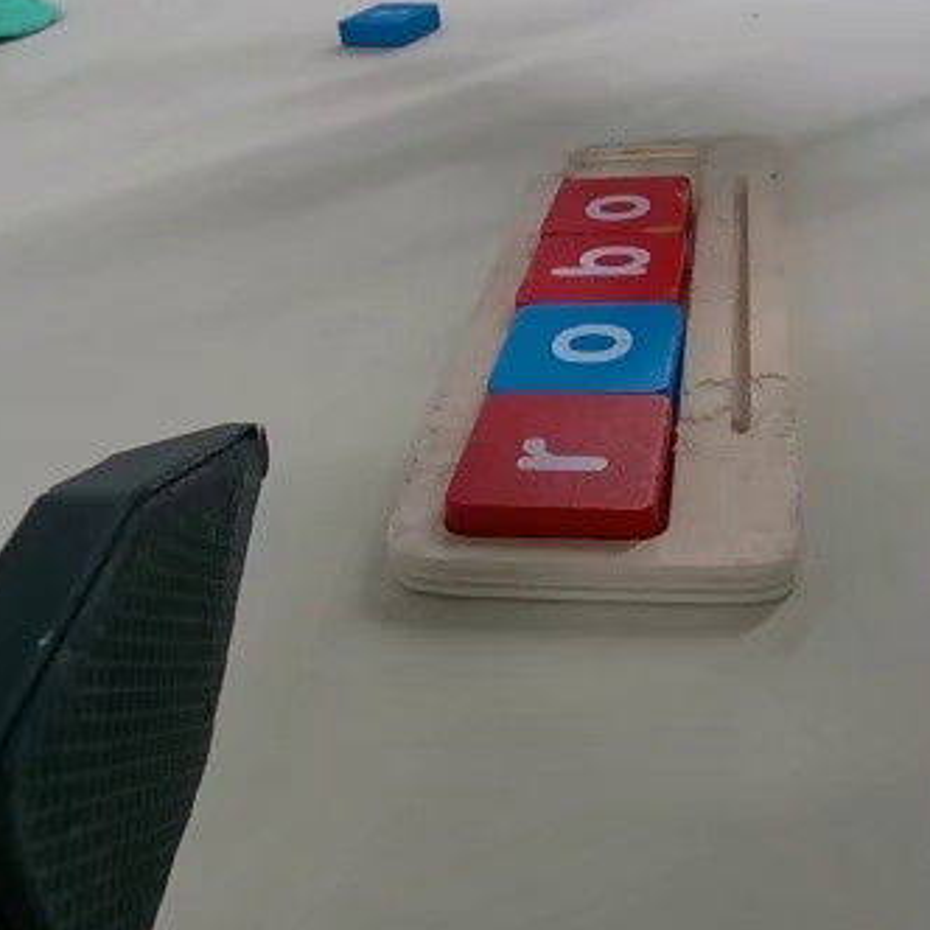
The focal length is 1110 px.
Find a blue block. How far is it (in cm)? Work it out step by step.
Pixel: (564, 351)
Edges: (502, 348), (682, 348)
Size in pixels = 682 - 502 = 180 px
Physical size: about 3.3 cm
Depth = focal length * physical size / size in pixels = 1110 * 3.3 / 180 = 20.4 cm
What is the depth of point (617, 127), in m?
0.32
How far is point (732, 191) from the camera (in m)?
0.26
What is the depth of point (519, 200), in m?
0.28
